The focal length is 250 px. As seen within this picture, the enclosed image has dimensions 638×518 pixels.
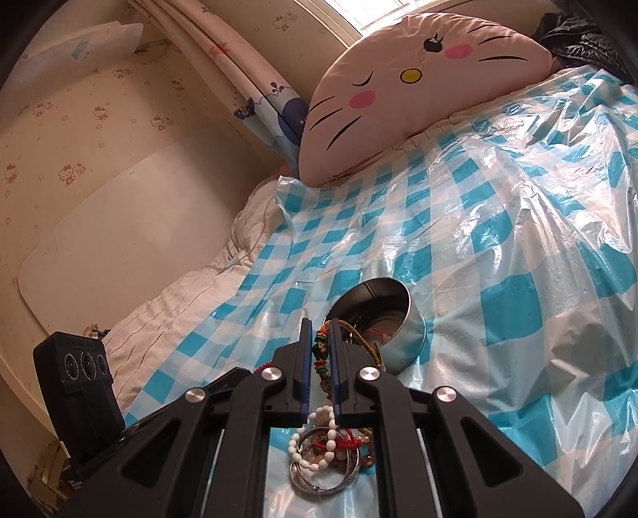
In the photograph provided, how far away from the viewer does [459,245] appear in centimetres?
25.9

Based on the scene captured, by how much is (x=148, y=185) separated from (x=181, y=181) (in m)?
0.158

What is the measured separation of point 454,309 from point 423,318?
3.6cm

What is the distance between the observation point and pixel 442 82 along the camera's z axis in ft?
1.715

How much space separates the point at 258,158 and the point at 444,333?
53.23 inches

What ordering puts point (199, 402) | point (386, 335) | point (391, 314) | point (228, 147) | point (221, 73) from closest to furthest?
point (199, 402), point (386, 335), point (391, 314), point (221, 73), point (228, 147)

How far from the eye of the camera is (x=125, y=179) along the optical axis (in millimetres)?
703

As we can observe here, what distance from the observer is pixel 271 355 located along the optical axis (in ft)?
1.168

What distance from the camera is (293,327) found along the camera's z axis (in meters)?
0.372

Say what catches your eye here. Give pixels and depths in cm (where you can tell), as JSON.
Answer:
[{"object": "multicoloured beaded cord bracelet", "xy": [321, 354]}, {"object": "cream duvet", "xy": [175, 303], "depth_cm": 55.1}]

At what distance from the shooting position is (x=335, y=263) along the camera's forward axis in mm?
437

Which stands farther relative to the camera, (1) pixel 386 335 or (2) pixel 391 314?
(2) pixel 391 314

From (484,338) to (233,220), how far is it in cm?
106.2

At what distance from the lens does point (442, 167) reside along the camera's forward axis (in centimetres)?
46.5

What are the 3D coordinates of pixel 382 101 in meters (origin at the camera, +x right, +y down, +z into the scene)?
(0.205, -0.550, 0.662)

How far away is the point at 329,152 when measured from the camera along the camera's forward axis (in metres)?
0.825

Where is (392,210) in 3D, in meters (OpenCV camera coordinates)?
(0.147, -0.116, 0.479)

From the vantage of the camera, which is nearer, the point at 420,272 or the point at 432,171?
the point at 420,272
